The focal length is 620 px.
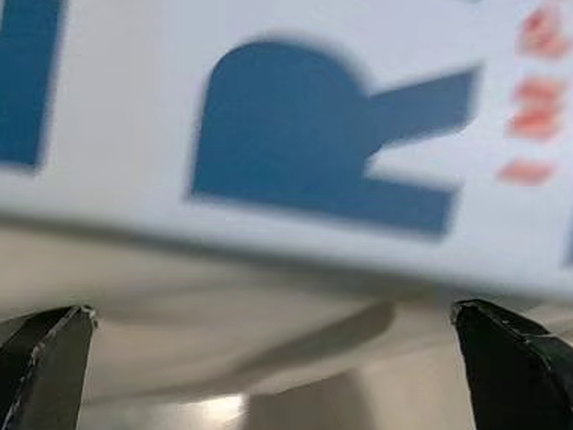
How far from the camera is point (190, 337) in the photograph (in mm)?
128

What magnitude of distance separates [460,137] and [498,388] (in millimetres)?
38

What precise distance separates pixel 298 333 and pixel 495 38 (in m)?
0.070

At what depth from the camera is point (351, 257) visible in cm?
8.3

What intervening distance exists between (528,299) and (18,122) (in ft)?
0.250

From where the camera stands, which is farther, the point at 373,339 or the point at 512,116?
the point at 373,339

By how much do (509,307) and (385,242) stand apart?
0.028 meters

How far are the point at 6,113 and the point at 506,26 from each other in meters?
0.066

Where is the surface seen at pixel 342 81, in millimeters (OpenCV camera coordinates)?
(7, -17, 81)

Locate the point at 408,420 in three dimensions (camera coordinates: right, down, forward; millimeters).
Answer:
(114, 193, 576)

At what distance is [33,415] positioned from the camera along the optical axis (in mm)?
75

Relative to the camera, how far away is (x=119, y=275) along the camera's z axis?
8.9 cm

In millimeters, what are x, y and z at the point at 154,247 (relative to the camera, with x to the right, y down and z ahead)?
(-17, 4, 79)

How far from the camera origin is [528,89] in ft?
0.291

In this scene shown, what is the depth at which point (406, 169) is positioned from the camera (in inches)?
3.30

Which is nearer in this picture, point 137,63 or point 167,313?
point 137,63

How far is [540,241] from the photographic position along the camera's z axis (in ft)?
0.296

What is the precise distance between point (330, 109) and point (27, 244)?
0.043 metres

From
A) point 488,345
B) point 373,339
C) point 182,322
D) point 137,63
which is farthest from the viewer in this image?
point 373,339

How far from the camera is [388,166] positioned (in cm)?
8.3

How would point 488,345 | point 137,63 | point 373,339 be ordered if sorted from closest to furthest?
point 137,63, point 488,345, point 373,339

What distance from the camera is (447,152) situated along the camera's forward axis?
0.280 ft

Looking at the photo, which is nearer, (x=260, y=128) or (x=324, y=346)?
(x=260, y=128)
